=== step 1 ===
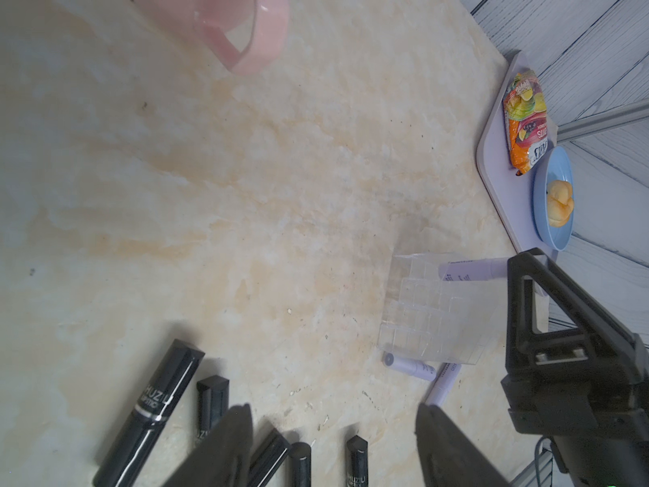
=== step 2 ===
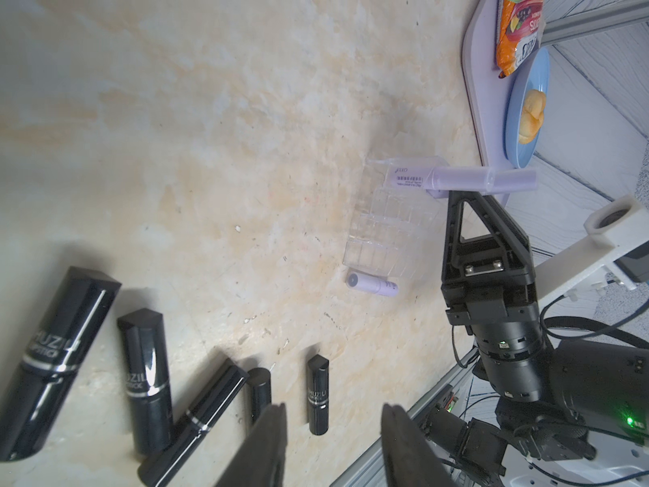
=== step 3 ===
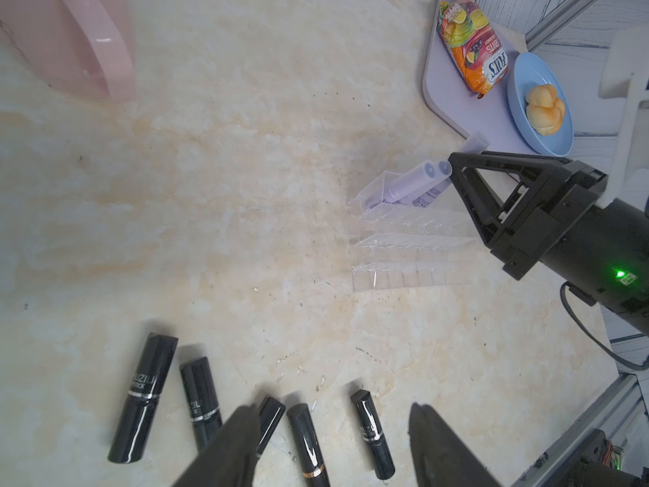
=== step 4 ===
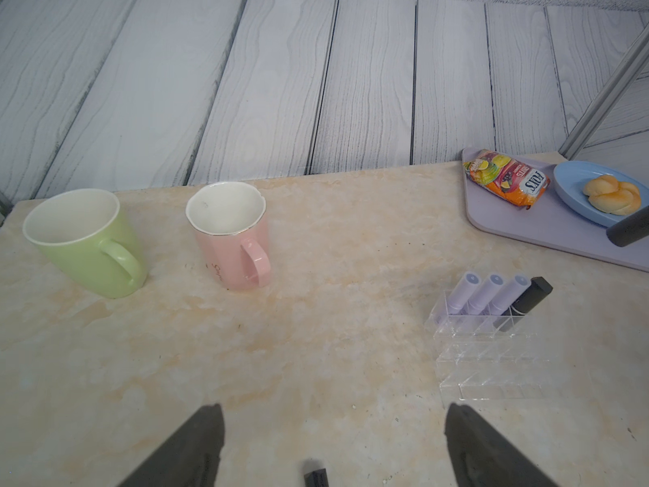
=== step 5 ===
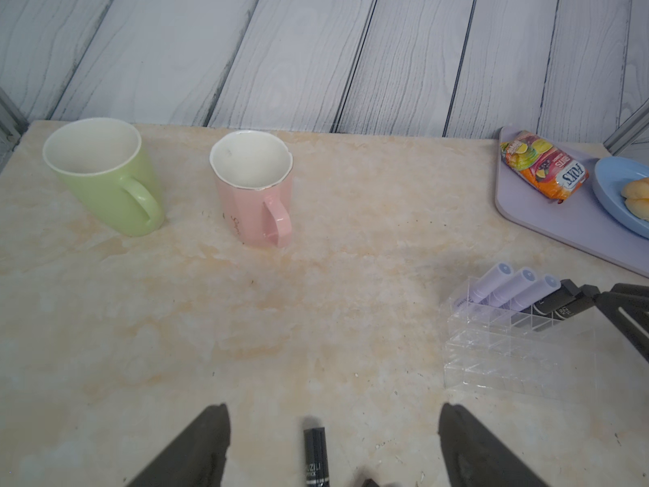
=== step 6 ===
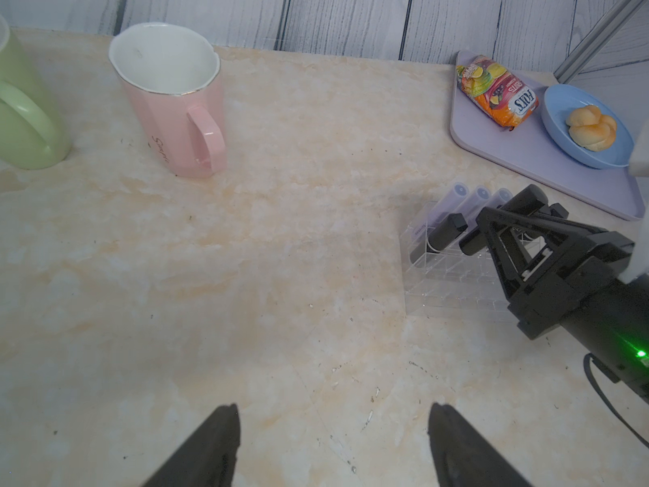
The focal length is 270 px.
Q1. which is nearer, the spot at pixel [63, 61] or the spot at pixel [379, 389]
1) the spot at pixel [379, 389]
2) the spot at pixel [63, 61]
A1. 1)

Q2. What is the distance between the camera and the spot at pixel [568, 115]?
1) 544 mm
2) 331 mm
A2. 1)

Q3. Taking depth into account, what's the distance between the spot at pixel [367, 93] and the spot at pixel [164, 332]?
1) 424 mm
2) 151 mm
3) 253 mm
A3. 1)

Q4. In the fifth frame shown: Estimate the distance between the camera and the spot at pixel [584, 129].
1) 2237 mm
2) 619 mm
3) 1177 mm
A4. 2)

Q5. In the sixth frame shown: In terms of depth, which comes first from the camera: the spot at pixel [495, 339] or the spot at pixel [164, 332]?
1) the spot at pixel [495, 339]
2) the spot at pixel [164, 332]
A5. 2)

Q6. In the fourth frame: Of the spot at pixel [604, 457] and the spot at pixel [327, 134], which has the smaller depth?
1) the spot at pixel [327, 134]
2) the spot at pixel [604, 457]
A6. 2)

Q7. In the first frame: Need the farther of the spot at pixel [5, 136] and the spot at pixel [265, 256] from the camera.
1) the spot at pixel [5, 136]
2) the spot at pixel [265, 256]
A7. 2)

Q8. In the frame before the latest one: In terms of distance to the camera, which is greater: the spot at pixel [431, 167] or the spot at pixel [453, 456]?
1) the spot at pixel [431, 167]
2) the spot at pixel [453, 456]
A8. 1)

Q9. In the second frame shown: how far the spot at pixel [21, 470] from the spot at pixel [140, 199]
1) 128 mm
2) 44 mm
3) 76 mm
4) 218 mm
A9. 1)

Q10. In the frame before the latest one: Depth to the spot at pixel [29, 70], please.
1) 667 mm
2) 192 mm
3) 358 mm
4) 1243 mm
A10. 3)

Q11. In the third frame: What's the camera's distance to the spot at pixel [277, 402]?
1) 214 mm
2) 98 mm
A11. 1)

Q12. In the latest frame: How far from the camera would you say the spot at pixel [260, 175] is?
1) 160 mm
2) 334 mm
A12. 2)

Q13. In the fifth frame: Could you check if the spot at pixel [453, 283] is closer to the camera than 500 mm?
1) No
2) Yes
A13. 2)

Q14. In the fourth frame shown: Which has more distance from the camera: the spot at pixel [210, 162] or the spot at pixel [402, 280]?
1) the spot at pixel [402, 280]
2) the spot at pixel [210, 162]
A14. 2)

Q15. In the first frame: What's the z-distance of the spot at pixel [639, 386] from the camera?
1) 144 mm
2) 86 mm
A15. 1)

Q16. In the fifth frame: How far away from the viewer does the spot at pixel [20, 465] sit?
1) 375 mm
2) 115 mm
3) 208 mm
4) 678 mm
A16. 3)

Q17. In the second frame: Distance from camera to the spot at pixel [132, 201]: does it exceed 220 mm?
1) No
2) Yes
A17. 1)

